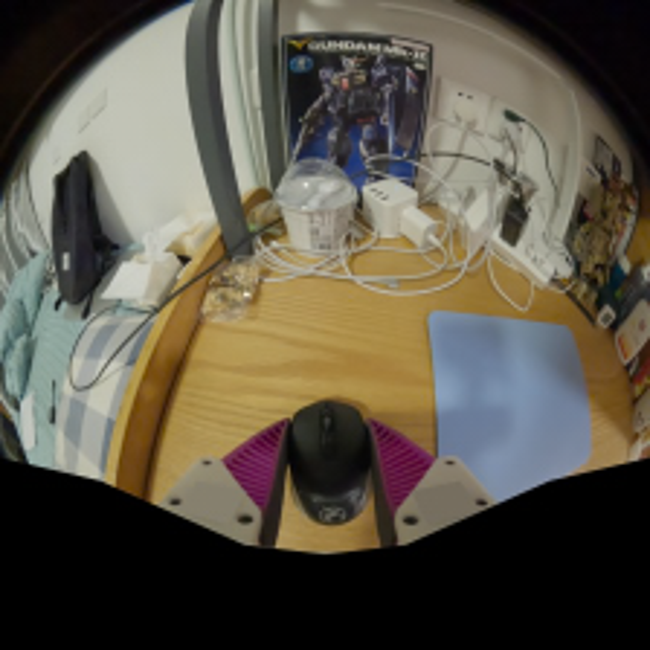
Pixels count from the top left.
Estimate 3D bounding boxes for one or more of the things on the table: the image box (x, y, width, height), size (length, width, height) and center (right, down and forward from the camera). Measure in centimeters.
1. clear plastic bag: [200, 255, 61, 67]; [7.5, 6.2, 2.4]; [-10.4, -3.8, 27.1] cm

